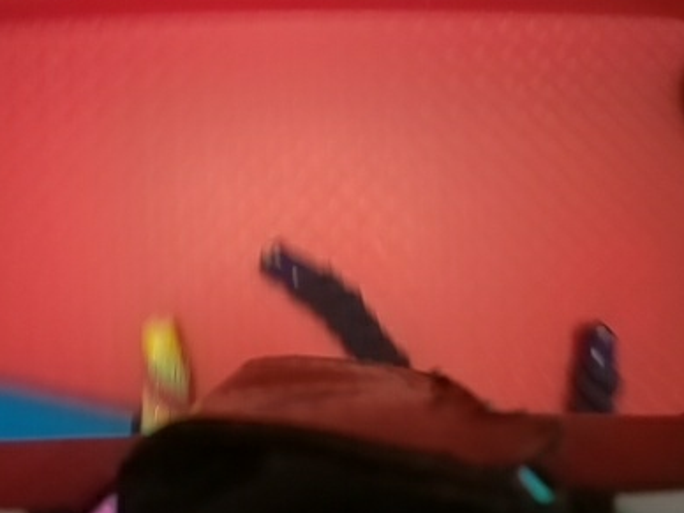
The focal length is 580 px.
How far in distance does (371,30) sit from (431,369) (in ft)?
0.443

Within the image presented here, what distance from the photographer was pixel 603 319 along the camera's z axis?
0.240m

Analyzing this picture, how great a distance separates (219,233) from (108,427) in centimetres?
8.3

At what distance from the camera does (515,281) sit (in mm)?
235

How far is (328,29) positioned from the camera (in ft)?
0.748

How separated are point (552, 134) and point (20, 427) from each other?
0.234 meters

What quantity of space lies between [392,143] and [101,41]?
4.70 inches

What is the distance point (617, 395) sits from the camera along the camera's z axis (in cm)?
23.6

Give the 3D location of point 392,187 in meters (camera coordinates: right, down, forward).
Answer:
(0.020, -0.027, 0.230)

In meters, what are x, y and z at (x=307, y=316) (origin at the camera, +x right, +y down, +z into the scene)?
(-0.013, 0.023, 0.223)

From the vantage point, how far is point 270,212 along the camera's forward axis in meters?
0.223

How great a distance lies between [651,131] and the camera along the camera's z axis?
24.6cm

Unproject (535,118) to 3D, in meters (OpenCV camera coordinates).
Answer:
(0.078, -0.055, 0.239)

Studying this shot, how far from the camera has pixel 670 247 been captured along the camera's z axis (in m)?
0.245

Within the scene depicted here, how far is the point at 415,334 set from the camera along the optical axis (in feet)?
0.752

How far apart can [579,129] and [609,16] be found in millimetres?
50

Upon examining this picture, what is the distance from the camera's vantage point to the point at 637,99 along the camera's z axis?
0.245m

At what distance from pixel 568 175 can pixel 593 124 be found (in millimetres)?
24
